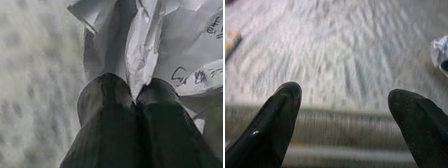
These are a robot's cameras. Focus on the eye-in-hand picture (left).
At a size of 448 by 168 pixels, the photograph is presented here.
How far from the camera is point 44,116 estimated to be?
4.53 inches

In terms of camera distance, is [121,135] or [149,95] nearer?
[121,135]

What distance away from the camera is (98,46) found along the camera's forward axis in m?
0.111

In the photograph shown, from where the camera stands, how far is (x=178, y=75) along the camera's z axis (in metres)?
0.117

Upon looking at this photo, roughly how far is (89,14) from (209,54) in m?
0.046

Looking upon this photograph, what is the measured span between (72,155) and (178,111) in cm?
2.5

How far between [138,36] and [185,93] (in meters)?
0.024

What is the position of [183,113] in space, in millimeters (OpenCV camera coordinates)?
(16, 7, 74)

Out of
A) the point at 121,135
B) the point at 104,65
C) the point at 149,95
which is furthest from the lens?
the point at 104,65

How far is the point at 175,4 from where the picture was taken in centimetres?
11.3

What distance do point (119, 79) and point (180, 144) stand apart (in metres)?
0.041

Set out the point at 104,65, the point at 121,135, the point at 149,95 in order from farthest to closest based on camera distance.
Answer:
1. the point at 104,65
2. the point at 149,95
3. the point at 121,135

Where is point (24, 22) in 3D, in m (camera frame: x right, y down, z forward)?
(-0.034, -0.024, 0.127)

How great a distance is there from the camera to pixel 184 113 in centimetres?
7.5

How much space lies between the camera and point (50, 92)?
0.378ft

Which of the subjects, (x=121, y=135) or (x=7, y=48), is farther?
(x=7, y=48)

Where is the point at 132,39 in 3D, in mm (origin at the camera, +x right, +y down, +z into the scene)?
(7, -14, 107)

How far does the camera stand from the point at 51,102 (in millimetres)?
115

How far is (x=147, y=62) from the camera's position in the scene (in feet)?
0.335

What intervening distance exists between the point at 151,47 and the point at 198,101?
25 mm

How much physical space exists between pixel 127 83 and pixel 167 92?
0.048 ft

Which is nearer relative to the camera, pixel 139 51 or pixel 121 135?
pixel 121 135

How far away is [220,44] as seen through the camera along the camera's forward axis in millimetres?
120
